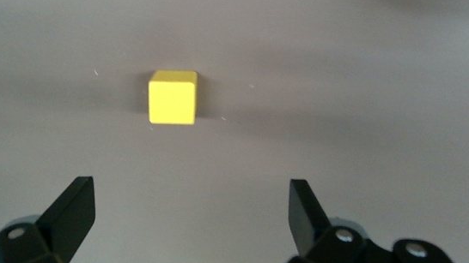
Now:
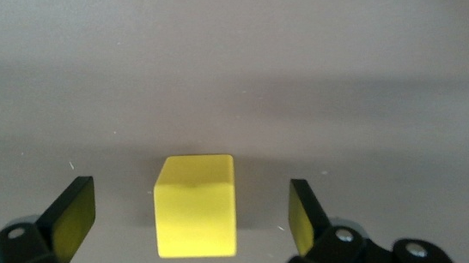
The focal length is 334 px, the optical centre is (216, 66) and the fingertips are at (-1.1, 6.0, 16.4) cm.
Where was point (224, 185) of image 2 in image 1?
[190, 84]
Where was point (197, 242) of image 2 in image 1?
[172, 114]
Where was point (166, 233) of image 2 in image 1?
[154, 108]
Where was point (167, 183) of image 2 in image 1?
[157, 81]
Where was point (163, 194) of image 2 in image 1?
[155, 86]
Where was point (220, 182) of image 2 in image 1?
[188, 82]
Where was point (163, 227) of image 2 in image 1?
[153, 105]
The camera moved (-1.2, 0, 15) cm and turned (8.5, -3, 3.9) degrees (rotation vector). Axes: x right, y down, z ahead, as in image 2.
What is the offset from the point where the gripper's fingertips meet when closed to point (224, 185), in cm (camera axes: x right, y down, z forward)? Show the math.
Match in image 1: (190, 84)
Lens distortion: small
Without the rotation = (190, 84) rotated by (-8.5, 3, -3.9) degrees = (210, 135)
Parallax in y = 135 - 185 = -50 px
Pixels from centre = 135 - 66 = 69 px
Depth = (focal length · move down - pixels from centre · move ahead) / parallax = (334 · 0 - 69 · 15) / (-50) = (0 - 1035) / (-50) = -1035 / (-50) = 20.7 cm
Right of the camera = (x - centre x) · depth / focal length = (224 - 216) · 20.7 / 334 = 0.5 cm
Down from the camera = (y - centre y) · depth / focal length = (185 - 66) · 20.7 / 334 = 7.4 cm
Offset = (right, down, depth) - fingertips = (0.5, 7.4, 20.7) - (-1.1, 6.0, 16.4) = (1.6, 1.4, 4.3) cm
If I closed now, would that point be between the fingertips? no
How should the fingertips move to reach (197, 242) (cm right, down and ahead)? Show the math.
Match in image 1: (172, 114)
Lens distortion: small
Without the rotation = (172, 114) rotated by (-8.5, 3, -3.9) degrees = (194, 168)
Parallax in y = 168 - 242 = -74 px
Pixels from centre = 168 - 66 = 102 px
Depth = (focal length · move down - pixels from centre · move ahead) / parallax = (334 · 0 - 102 · 15) / (-74) = (0 - 1530) / (-74) = -1530 / (-74) = 20.7 cm
Right of the camera = (x - centre x) · depth / focal length = (197 - 216) · 20.7 / 334 = -1.2 cm
Down from the camera = (y - centre y) · depth / focal length = (242 - 66) · 20.7 / 334 = 10.9 cm
Offset = (right, down, depth) - fingertips = (-1.2, 10.9, 20.7) - (-1.1, 6.0, 16.4) = (-0.1, 4.9, 4.3) cm
If I closed now, would that point be between the fingertips? no
